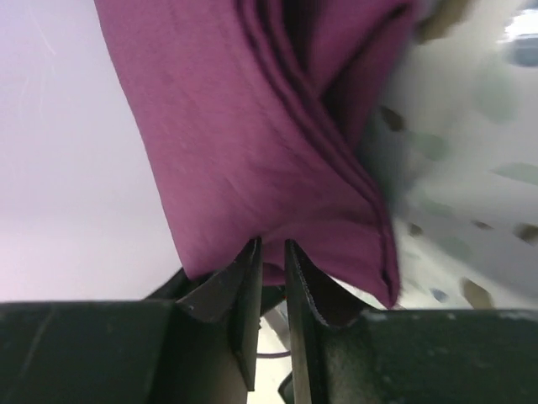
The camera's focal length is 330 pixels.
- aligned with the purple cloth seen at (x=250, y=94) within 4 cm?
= No
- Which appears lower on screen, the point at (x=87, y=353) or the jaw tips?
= The point at (x=87, y=353)
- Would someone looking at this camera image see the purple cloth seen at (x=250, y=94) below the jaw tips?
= No
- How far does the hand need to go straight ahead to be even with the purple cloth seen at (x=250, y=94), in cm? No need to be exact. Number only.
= 1
